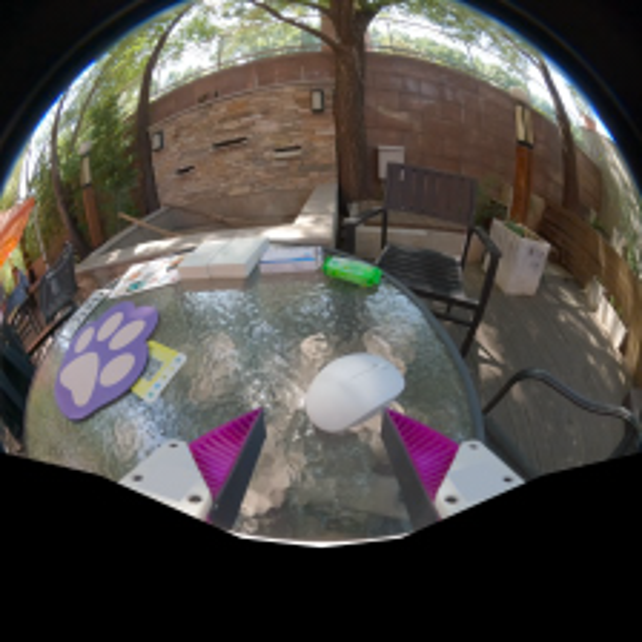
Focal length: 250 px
Measured from the camera, is point (523, 233) farther than point (118, 351)?
yep
From this vantage point, how far off is point (247, 520)? Reply in plain English.
Around 0.14 m.
Depth order question: does point (202, 342) come after point (442, 239) going away from the camera?
nope
